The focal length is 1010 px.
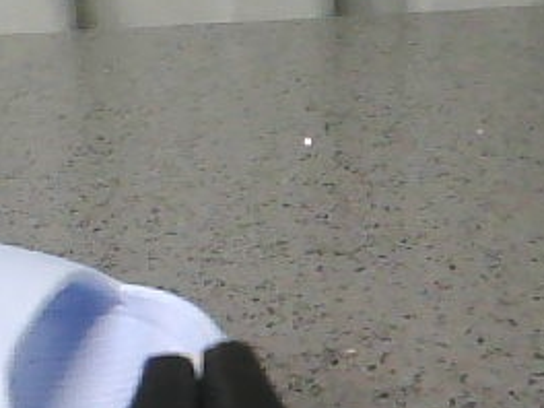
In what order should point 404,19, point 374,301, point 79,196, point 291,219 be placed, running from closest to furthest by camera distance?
point 374,301 → point 291,219 → point 79,196 → point 404,19

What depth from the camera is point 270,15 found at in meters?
0.63

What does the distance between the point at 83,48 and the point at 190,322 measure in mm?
377

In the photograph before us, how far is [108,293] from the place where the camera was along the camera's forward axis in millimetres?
284

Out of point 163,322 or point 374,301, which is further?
point 374,301

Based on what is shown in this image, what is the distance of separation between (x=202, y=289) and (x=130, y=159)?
0.12 meters

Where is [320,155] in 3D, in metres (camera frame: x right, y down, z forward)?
(0.020, -0.021, 0.428)

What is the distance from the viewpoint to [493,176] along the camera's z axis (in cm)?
39.7

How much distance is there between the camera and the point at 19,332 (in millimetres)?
237

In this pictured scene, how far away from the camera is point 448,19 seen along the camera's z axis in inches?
23.75

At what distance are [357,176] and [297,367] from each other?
13.3 cm

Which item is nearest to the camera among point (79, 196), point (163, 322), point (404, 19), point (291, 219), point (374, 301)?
point (163, 322)

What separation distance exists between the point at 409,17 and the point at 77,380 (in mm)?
411

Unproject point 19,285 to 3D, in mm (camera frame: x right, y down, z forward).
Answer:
(-64, 21, 254)

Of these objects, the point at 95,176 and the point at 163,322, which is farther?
the point at 95,176

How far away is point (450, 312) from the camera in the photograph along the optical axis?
12.23 inches

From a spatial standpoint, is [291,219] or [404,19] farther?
[404,19]

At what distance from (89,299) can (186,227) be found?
0.10 metres

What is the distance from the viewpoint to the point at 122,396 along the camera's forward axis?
25.3 cm

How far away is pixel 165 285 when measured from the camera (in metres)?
0.34

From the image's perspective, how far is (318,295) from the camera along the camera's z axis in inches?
12.76

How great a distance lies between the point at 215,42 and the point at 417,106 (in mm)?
166

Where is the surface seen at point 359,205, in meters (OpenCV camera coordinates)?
(0.033, 0.000, 0.381)
